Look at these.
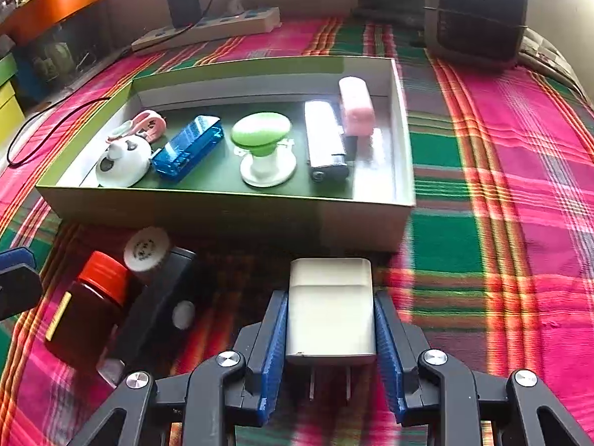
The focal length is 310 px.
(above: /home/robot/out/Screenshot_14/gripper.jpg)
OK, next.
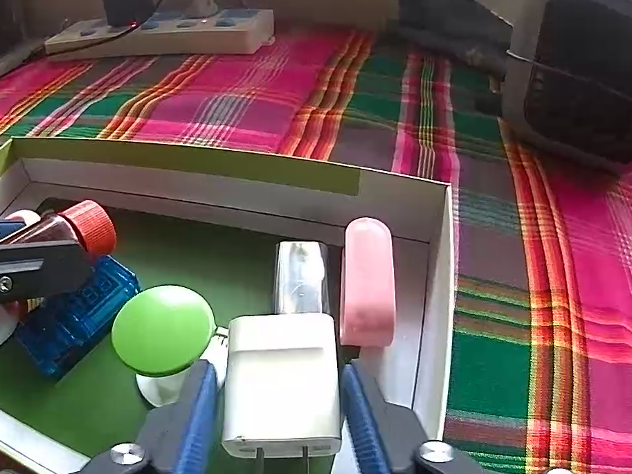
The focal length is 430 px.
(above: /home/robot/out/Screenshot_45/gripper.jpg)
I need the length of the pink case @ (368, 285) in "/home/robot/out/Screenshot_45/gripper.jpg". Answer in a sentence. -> Lengthwise, the pink case @ (368, 285) in "/home/robot/out/Screenshot_45/gripper.jpg" comes in at around 1.9in.
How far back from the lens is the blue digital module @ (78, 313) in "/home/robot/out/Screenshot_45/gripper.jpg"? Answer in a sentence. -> The blue digital module @ (78, 313) in "/home/robot/out/Screenshot_45/gripper.jpg" sits 6.1in from the camera.
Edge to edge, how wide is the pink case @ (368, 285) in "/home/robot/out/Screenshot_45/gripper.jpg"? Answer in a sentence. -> The width across the pink case @ (368, 285) in "/home/robot/out/Screenshot_45/gripper.jpg" works out to 0.7in.
